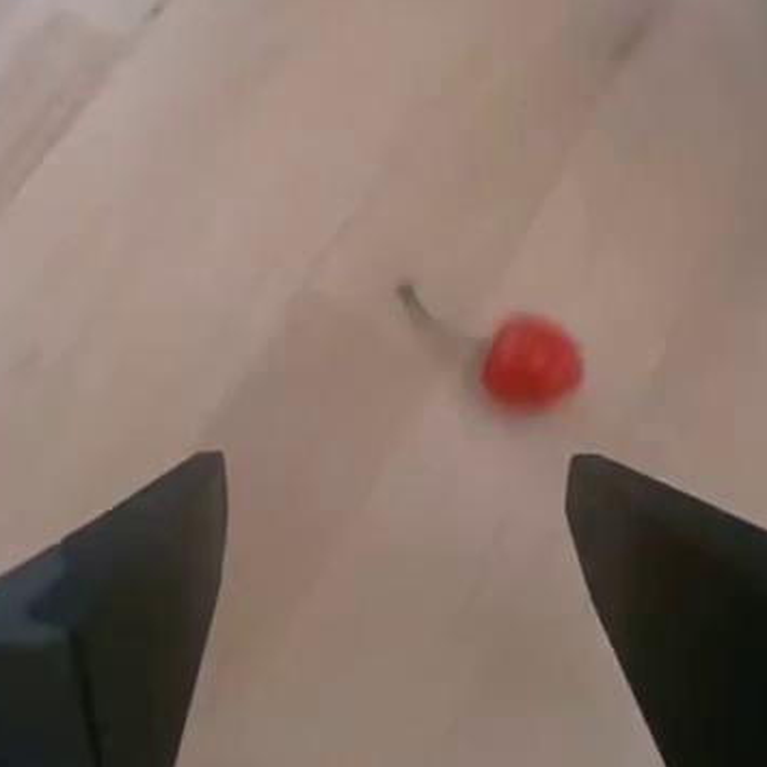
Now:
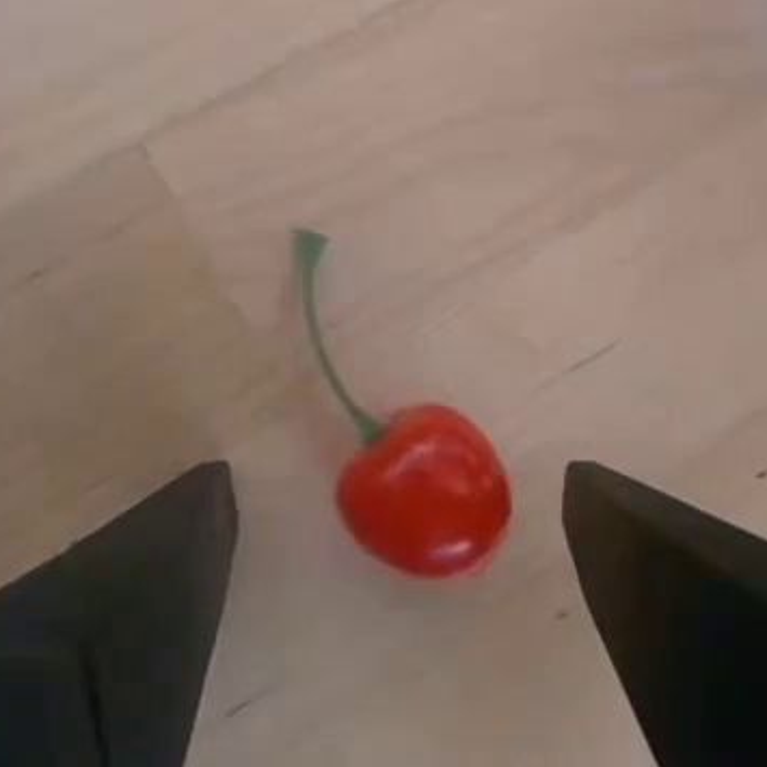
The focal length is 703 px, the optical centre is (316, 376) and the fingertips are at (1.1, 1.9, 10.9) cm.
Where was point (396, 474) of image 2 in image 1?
[510, 354]
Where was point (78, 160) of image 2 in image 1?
[283, 308]
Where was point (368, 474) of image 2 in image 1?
[493, 360]
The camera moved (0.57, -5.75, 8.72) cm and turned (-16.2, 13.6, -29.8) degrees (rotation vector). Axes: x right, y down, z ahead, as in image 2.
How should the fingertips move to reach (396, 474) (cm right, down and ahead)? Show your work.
Match in image 1: (510, 354)
Lens distortion: small
Corrected for the turn = (510, 354) rotated by (16.2, -13.6, 29.8) degrees = (384, 219)
Shift in y = 219 - 474 = -255 px
Pixels from centre = 219 - 376 = -157 px
Depth = (focal length * move down - pixels from centre * move ahead) / shift = (703 * (-5.75) - (-157) * 8.72) / (-255) = (-4042.25 - (-1369.04)) / (-255) = -2673.21 / (-255) = 10.5 cm
Right of the camera = (x - centre x) * depth / focal length = (396 - 316) * 10.5 / 703 = 1.2 cm
Down from the camera = (y - centre y) * depth / focal length = (474 - 376) * 10.5 / 703 = 1.5 cm
From the fingertips = (right, down, depth) - fingertips = (1.2, 1.5, 10.5) - (1.1, 1.9, 10.9) = (0.1, -0.4, -0.4) cm
Between the fingers? yes
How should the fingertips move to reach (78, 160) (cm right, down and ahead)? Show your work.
Match in image 1: (283, 308)
Lens distortion: small
Corrected for the turn = (283, 308) rotated by (16.2, -13.6, 29.8) degrees = (207, 44)
Shift in x = 207 - 78 = 129 px
Pixels from centre = 207 - 316 = -109 px
Depth = (focal length * move right - pixels from centre * move ahead) / shift = (703 * 0.57 - (-109) * 8.72) / 129 = (400.71 - (-950.48)) / 129 = 1351.19 / 129 = 10.5 cm
Right of the camera = (x - centre x) * depth / focal length = (78 - 316) * 10.5 / 703 = -3.6 cm
Down from the camera = (y - centre y) * depth / focal length = (160 - 376) * 10.5 / 703 = -3.2 cm
From the fingertips = (right, down, depth) - fingertips = (-3.6, -3.2, 10.5) - (1.1, 1.9, 10.9) = (-4.7, -5.1, -0.4) cm
Between the fingers? no
